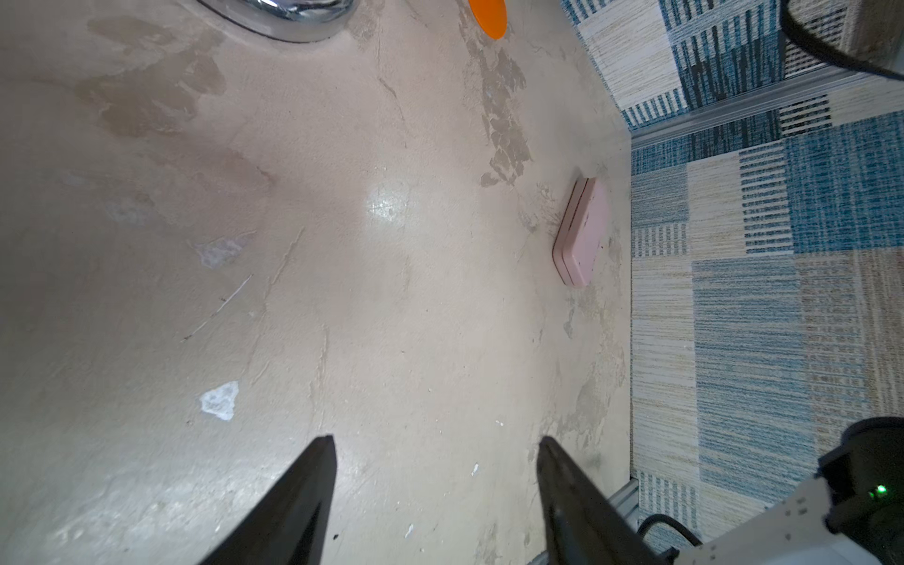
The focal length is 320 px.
The gripper must shift which way to line up with the flat pink case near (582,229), left or right? -> Right.
Does the TCP fall short of the flat pink case after 50 cm along its heading? (Y/N) -> N.
